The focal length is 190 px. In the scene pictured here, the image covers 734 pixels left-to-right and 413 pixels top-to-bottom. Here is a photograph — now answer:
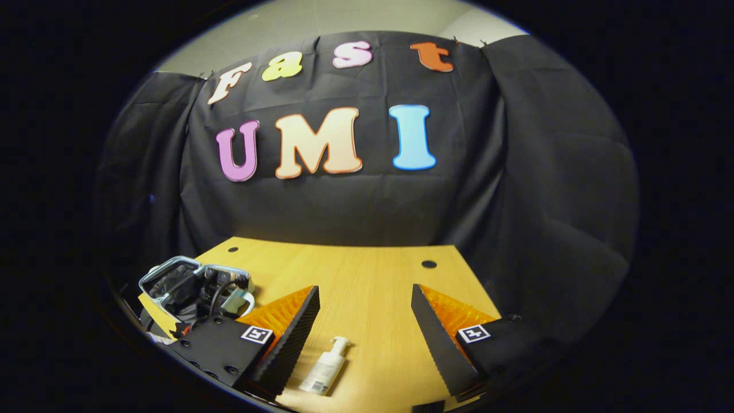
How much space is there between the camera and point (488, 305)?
0.359 metres

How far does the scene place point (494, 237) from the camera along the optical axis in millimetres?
740

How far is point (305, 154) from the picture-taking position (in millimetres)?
720

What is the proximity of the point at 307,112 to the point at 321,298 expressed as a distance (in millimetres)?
805

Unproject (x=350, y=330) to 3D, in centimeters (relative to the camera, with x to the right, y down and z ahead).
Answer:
(-3.4, 31.0, 34.4)

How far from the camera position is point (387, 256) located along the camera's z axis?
2.253ft

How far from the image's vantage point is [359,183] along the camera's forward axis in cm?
73.0

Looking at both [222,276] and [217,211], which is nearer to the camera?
[222,276]

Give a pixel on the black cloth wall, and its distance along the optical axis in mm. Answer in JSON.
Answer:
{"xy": [344, 212], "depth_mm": 765}

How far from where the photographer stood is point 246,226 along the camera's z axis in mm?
829

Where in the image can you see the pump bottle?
[325,367]

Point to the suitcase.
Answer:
(189, 284)

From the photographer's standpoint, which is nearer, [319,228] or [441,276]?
[441,276]

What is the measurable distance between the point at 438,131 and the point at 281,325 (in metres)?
0.795

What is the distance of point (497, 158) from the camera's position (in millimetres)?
621

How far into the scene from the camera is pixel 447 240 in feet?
2.562

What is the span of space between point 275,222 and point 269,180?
0.226m

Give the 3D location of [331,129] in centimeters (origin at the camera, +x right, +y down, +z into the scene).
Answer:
(-14.3, -39.0, 69.1)

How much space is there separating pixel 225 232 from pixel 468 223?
1299mm

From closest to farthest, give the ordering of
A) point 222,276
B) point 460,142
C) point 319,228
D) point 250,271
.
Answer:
point 222,276, point 250,271, point 460,142, point 319,228
